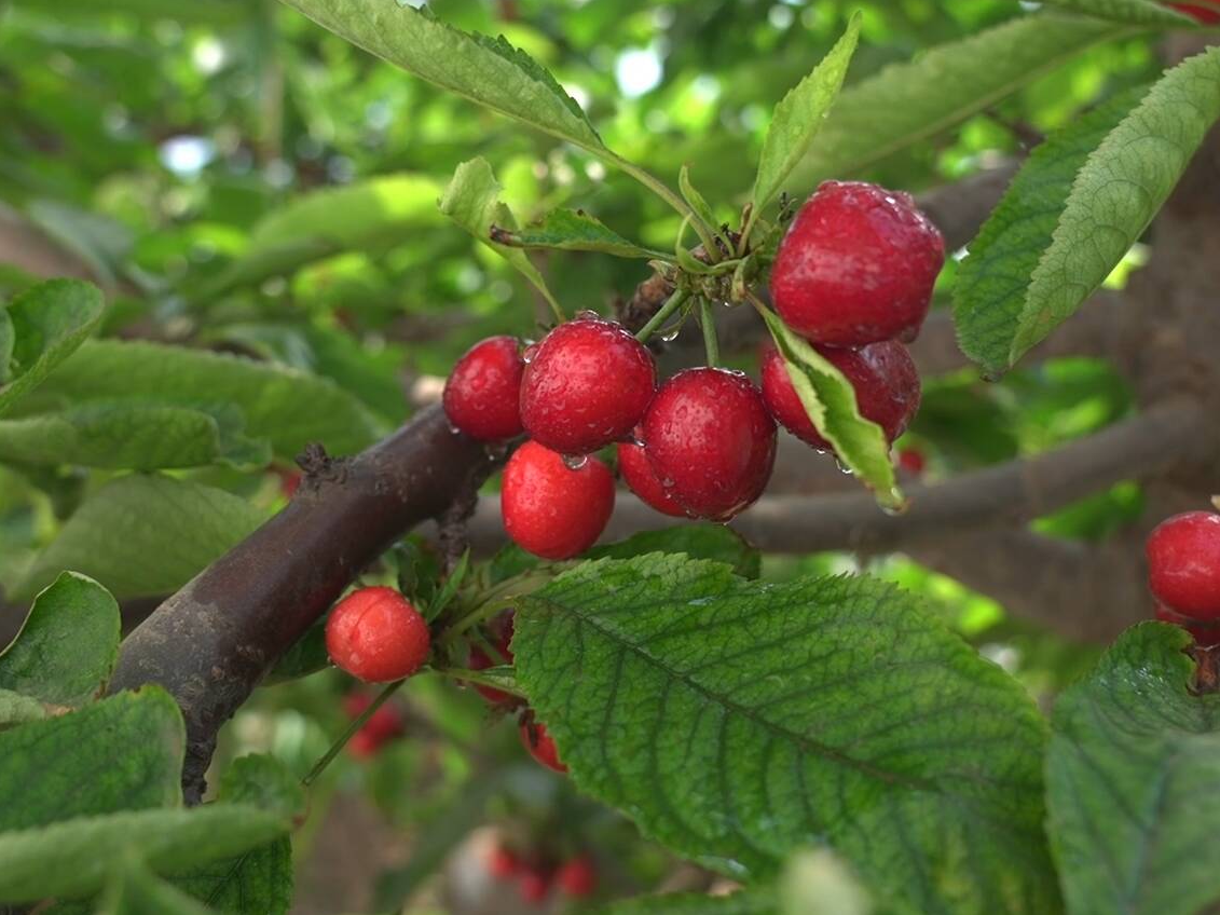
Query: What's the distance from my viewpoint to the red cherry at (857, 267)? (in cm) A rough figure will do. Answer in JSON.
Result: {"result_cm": 22}
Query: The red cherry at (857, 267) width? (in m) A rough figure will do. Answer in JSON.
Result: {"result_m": 0.02}
